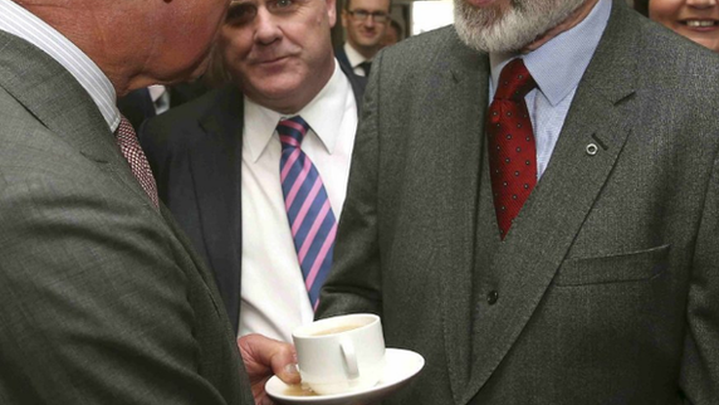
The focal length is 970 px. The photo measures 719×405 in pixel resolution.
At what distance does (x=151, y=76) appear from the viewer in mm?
1317

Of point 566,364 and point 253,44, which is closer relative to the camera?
point 566,364

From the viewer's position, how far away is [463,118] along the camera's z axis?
5.55 ft

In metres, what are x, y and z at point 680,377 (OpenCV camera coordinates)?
(0.50, 0.27, 1.52)

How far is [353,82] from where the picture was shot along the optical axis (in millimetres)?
2669

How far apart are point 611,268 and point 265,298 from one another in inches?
38.4

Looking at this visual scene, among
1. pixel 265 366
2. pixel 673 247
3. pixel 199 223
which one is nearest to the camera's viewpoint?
pixel 673 247

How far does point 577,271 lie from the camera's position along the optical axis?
1484 mm

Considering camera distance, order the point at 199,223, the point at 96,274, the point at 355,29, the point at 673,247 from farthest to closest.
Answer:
the point at 355,29, the point at 199,223, the point at 673,247, the point at 96,274

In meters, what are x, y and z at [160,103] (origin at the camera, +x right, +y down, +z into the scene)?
(-0.94, -0.46, 4.57)

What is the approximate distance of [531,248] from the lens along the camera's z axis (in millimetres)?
1513

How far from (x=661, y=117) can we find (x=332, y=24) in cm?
135

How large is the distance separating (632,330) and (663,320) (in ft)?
0.17

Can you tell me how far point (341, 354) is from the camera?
54.6 inches

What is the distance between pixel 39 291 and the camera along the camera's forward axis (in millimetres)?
979

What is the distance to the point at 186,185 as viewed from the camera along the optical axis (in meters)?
2.33

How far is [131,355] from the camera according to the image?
1023 millimetres

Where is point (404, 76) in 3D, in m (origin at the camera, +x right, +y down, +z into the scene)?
(0.08, -0.24, 1.83)

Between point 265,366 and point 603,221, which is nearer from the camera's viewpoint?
point 603,221

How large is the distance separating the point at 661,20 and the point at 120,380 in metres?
2.32

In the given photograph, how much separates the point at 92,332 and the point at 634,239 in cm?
84

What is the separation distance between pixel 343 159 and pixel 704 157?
1.15 meters
